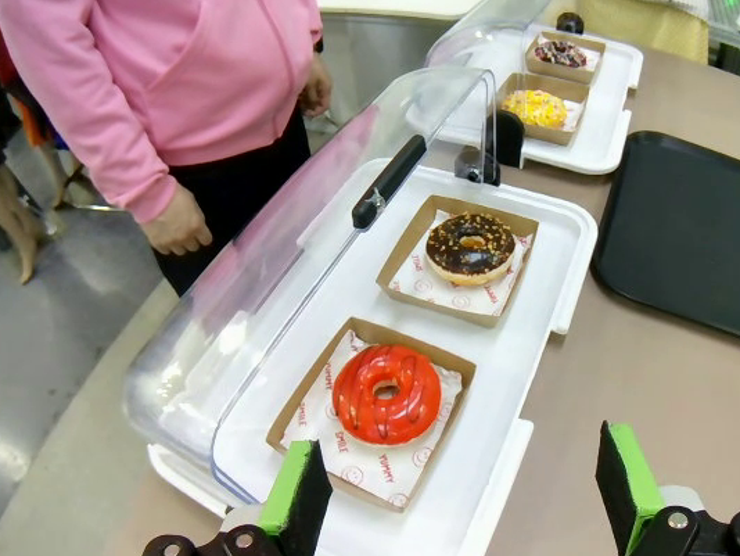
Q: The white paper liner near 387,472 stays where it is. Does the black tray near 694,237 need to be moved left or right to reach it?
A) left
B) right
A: A
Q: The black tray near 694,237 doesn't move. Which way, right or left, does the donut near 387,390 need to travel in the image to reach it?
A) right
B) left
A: A
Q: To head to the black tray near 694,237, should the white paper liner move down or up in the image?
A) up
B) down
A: A
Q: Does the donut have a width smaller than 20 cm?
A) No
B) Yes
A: B
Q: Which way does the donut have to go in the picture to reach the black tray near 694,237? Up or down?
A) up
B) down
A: A
